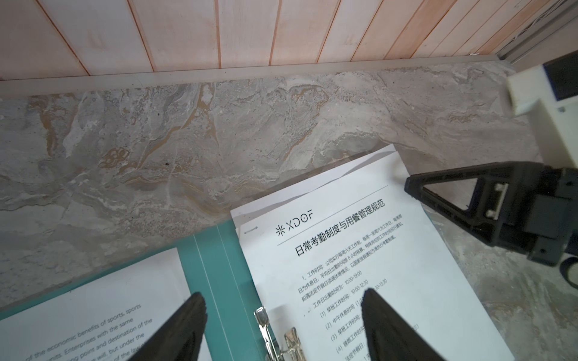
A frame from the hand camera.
> If the hand keeps moving straight where it points, how far until the fingertips are level with the teal folder at (217, 275)?
a: 6 cm
b: 31 cm
c: 14 cm
a
> From the gripper's perspective, how far above or below its aim is the metal clip at (262, 316)?
a: 8 cm up
b: 8 cm down
b
> is it lined up with the teal folder at (217, 275) within 3.8 cm or not
a: Yes
b: No
b
> Horizontal alignment with the metal clip at (262, 316) requires moving which way, left or right?
a: left
b: right
a
> Looking down the gripper's axis, how far ahead of the tips is the metal clip at (262, 316)?
a: 5 cm
b: 3 cm
a
